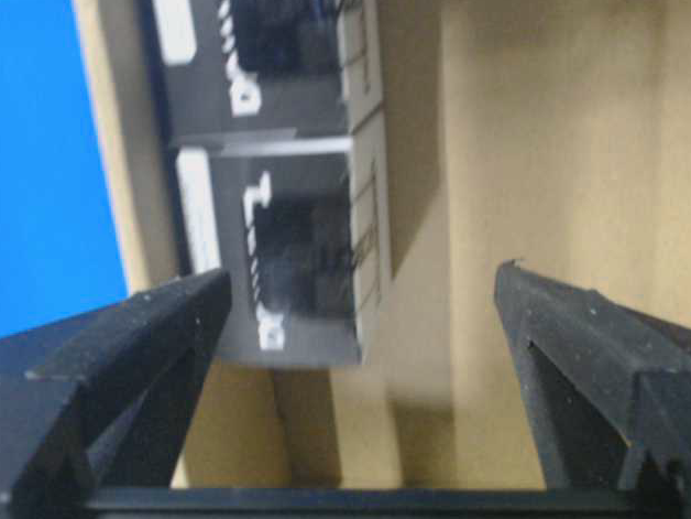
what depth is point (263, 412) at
24.7 cm
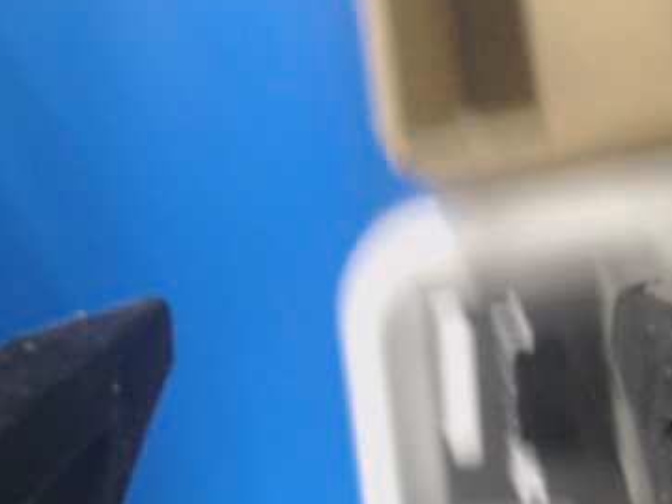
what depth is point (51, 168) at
42.9 cm
